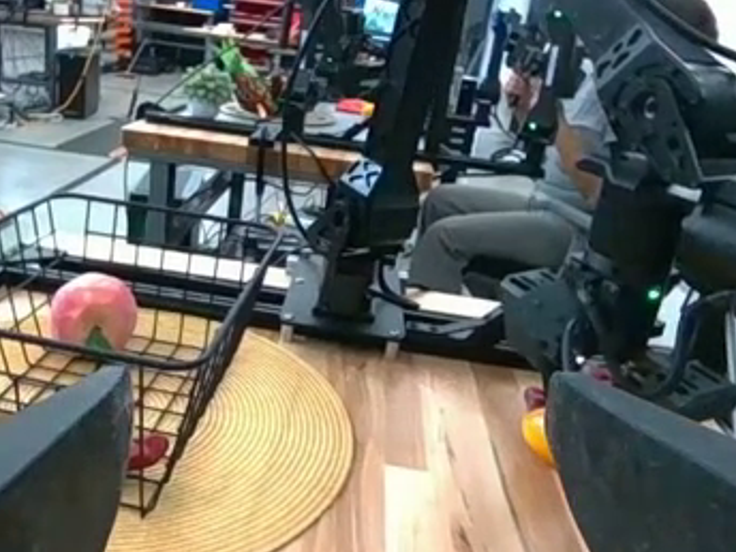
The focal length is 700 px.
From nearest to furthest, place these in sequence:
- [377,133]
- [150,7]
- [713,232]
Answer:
1. [713,232]
2. [377,133]
3. [150,7]

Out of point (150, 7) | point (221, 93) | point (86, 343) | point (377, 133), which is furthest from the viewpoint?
point (150, 7)

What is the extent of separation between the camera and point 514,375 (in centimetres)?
70.7

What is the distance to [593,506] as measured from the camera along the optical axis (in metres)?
0.097

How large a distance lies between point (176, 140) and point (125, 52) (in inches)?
153.89

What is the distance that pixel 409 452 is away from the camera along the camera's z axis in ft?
1.796

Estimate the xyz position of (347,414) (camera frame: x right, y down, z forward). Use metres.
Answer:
(-0.018, 0.115, 0.579)

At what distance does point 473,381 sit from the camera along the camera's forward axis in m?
0.677

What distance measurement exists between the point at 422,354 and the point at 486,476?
0.637ft

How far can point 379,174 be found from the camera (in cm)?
65.3

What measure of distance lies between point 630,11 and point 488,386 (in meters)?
0.349

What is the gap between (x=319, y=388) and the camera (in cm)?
61.2

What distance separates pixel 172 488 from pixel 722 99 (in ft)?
1.388

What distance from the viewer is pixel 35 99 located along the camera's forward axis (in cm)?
505.3

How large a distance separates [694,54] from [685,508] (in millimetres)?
435

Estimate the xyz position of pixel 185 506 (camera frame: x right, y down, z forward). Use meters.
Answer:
(-0.119, 0.150, 0.438)

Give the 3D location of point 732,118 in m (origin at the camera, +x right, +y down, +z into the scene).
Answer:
(0.220, -0.096, 0.448)

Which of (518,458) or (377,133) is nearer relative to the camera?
(518,458)

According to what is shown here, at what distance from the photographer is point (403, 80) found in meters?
0.623

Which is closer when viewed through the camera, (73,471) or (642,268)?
(73,471)

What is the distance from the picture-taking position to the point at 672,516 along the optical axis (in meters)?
0.082

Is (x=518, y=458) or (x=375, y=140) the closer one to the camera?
(x=518, y=458)

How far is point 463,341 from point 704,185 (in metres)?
0.316
